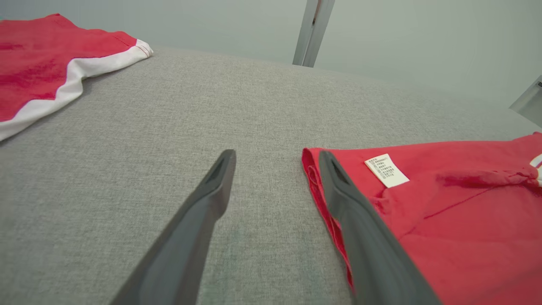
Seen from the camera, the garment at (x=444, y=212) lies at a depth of 17.5 centimetres.
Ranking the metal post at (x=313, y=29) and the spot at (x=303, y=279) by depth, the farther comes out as the metal post at (x=313, y=29).
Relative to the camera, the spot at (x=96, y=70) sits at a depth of 23.0 centimetres.
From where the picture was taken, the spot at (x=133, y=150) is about 17.1 centimetres away.
